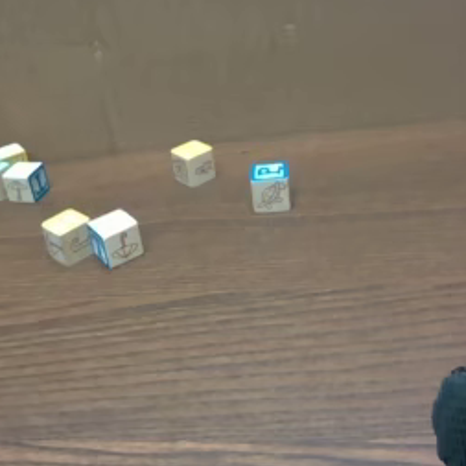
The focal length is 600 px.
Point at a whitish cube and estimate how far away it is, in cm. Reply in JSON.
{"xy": [65, 227], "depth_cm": 46.6}
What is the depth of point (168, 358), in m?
0.360
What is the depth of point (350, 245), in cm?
42.9
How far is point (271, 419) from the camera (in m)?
0.307
